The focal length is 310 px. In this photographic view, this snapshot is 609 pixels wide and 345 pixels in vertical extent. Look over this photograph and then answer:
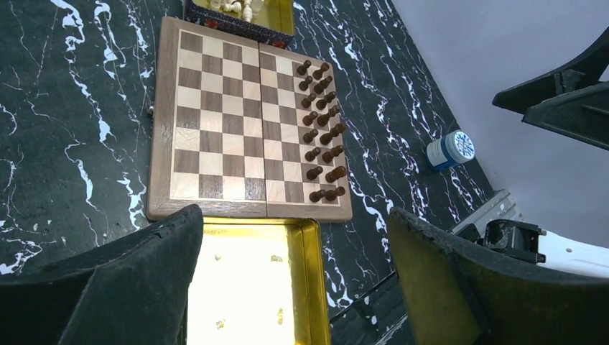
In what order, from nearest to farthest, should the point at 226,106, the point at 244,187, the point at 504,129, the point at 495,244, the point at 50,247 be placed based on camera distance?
1. the point at 50,247
2. the point at 244,187
3. the point at 226,106
4. the point at 495,244
5. the point at 504,129

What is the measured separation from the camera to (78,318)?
6.4 cm

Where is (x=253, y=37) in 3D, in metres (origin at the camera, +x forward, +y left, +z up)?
(0.493, 0.072, 0.221)

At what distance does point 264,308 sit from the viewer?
39.3 cm

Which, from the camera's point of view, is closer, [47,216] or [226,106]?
[47,216]

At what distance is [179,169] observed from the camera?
377mm

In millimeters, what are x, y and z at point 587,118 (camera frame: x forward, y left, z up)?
(231, -218, 43)

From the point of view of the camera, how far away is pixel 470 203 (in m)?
0.673

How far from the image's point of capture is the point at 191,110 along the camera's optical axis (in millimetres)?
409

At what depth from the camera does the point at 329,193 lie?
462 mm

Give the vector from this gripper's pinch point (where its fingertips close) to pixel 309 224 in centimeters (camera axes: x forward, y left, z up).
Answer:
(27.5, -1.7, -4.9)

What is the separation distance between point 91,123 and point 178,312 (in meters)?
0.343

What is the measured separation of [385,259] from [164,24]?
0.488 metres

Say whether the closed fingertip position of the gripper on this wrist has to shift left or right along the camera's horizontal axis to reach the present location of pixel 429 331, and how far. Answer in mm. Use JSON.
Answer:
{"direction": "right", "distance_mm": 45}

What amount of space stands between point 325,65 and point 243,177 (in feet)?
0.781

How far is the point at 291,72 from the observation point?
512 millimetres

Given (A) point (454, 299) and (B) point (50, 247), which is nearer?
(A) point (454, 299)

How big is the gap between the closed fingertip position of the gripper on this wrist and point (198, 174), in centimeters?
26.7

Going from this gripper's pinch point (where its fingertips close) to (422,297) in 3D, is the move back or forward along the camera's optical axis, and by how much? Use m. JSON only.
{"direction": "back", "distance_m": 0.043}

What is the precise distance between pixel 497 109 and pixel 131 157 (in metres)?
0.744

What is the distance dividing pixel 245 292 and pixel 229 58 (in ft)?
1.089

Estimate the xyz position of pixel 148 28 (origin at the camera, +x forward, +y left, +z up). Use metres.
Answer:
(0.444, 0.217, 0.212)

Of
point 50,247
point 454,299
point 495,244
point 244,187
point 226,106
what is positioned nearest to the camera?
point 454,299

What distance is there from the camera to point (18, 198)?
1.033 feet

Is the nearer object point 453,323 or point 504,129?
point 453,323

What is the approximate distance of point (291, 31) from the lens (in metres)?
0.511

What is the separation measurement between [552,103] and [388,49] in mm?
529
